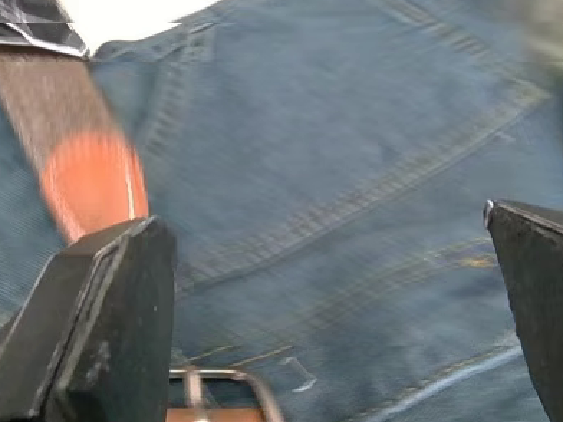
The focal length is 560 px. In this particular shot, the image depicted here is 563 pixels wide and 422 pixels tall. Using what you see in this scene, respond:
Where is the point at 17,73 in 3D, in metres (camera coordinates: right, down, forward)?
(-0.102, -0.053, 0.217)

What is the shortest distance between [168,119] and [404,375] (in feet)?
0.485

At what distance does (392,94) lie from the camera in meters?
0.268

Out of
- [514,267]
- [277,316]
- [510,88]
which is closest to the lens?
[514,267]

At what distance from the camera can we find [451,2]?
0.315 metres

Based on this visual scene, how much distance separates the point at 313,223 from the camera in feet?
0.727

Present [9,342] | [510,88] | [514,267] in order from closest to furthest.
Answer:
[9,342]
[514,267]
[510,88]

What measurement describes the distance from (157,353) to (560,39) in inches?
11.19

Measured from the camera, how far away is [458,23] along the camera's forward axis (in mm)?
302

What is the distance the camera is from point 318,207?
0.226m

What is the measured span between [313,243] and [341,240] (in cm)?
1.1

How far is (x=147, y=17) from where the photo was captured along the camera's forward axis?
31.3 cm

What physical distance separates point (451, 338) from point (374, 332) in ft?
0.085

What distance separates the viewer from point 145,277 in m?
0.083

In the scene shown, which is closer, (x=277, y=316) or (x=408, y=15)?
(x=277, y=316)

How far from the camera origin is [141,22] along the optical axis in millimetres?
311

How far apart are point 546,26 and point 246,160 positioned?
183 millimetres

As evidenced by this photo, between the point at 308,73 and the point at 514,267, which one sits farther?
the point at 308,73

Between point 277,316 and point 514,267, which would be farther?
point 277,316

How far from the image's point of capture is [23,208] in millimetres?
210

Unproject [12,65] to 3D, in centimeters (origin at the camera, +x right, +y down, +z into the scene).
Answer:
(-10.5, -5.7, 21.8)

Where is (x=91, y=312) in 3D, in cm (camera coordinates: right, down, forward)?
(-2.2, 1.2, 6.5)

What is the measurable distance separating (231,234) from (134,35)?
0.148 metres
